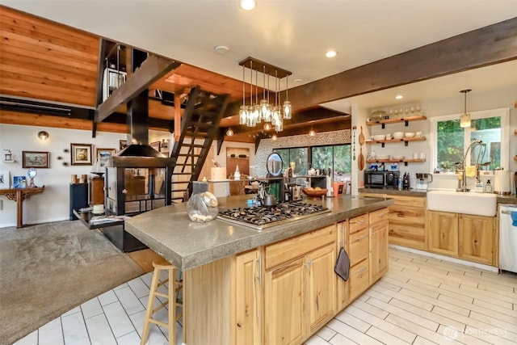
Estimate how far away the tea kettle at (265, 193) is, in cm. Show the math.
Opposite edges: (260, 183), (271, 206)
True size ~ 24.6 cm
Size in pixels = sqrt((271 - 260)**2 + (206 - 183)**2) = 25 px
Focal length ~ 250 px
Depth = focal length * true size / size in pixels = 250 * 24.6 / 25 = 246.0 cm
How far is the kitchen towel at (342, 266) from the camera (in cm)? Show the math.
Opposite edges: (344, 248), (340, 278)
True size ~ 25.8 cm
Size in pixels = sqrt((344 - 340)**2 + (278 - 248)**2) = 30 px
Depth = focal length * true size / size in pixels = 250 * 25.8 / 30 = 215.0 cm
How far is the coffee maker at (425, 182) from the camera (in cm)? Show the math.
Opposite edges: (424, 172), (424, 190)
True size ~ 29.8 cm
Size in pixels = 190 - 172 = 18 px
Depth = focal length * true size / size in pixels = 250 * 29.8 / 18 = 413.9 cm
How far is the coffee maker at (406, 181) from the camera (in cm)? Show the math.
Opposite edges: (406, 172), (406, 189)
True size ~ 29.4 cm
Size in pixels = 189 - 172 = 17 px
Depth = focal length * true size / size in pixels = 250 * 29.4 / 17 = 432.4 cm
